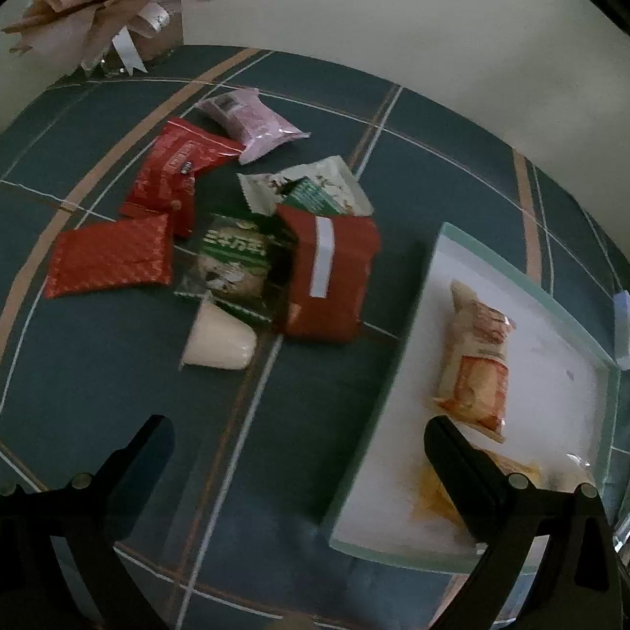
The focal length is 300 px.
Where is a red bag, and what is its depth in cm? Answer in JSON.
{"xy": [335, 252], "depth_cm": 14.4}
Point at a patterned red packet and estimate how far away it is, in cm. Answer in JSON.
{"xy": [103, 254], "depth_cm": 17.7}
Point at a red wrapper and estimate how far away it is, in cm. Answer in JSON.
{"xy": [183, 151], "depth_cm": 16.8}
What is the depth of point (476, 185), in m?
0.248
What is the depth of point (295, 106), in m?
0.251
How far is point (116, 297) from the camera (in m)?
0.181
